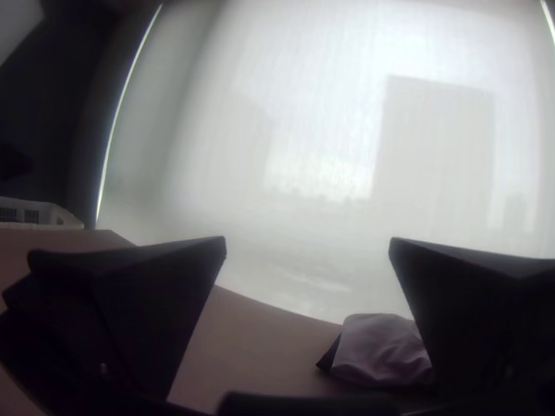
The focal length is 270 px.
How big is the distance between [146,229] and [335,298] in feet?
2.479

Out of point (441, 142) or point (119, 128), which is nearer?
point (441, 142)

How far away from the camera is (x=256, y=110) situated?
2.625 feet

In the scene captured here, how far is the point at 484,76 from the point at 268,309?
869 millimetres

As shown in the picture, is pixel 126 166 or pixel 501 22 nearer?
pixel 501 22

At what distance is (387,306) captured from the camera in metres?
0.624

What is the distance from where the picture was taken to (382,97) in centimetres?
64.7

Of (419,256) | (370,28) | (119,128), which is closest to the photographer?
(419,256)

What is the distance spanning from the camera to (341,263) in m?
0.678

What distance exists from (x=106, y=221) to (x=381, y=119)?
1260mm

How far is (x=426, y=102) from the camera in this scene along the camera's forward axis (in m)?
0.598

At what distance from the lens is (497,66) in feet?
1.632

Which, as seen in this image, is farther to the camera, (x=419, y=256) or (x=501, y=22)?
(x=501, y=22)

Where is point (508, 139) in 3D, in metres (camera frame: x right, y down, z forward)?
(0.627, -0.169, 0.500)

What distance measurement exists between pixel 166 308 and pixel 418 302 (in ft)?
0.263

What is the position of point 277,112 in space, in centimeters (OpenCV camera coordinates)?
(-0.5, -28.8, 77.1)

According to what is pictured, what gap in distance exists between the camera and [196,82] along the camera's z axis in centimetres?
92.0

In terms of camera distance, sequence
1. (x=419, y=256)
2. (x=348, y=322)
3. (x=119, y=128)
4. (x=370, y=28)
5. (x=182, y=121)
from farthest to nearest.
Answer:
1. (x=119, y=128)
2. (x=182, y=121)
3. (x=370, y=28)
4. (x=348, y=322)
5. (x=419, y=256)

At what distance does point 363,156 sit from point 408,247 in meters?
0.626

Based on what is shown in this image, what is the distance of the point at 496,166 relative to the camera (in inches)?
20.41

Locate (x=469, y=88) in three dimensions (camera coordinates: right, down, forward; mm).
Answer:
(535, -325, 544)

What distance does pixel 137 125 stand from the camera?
1.046 meters

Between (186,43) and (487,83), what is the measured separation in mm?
1193
